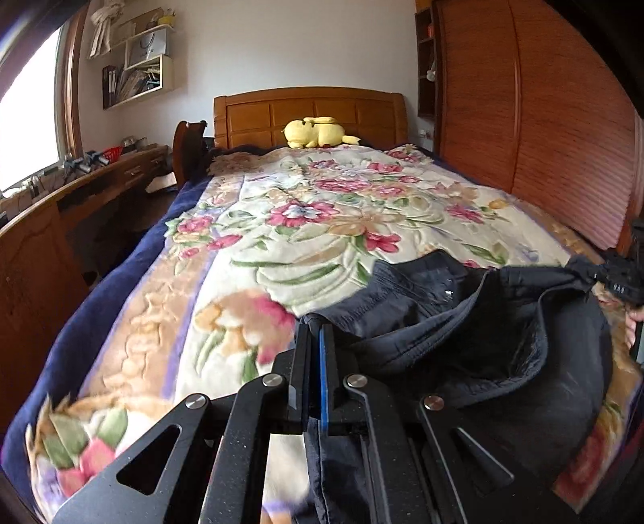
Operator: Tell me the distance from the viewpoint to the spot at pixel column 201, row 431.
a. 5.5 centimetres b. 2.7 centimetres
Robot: a
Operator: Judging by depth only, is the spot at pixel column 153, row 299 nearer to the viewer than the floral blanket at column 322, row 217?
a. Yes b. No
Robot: a
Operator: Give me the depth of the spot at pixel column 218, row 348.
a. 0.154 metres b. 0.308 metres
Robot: b
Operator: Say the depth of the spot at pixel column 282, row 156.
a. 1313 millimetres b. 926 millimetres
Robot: a
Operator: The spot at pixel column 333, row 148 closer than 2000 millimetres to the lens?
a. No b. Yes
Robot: b
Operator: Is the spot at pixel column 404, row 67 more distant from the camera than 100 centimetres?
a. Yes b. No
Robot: a
